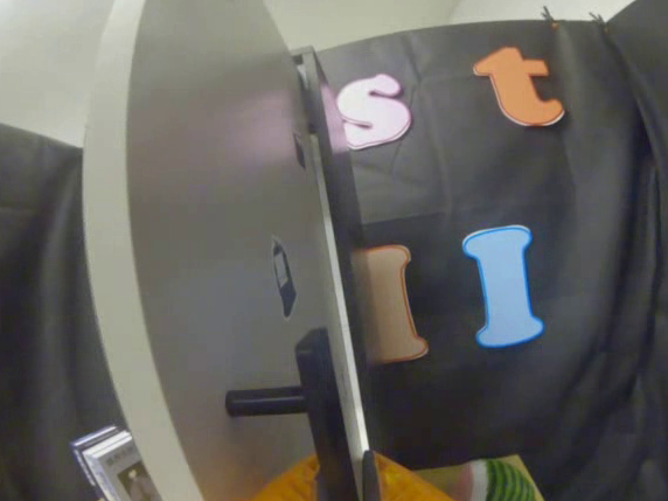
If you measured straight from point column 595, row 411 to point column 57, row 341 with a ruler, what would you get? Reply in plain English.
That's roughly 1.506 m.
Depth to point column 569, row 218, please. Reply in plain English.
Close to 0.757 m.
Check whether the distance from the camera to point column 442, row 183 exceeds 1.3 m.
No.
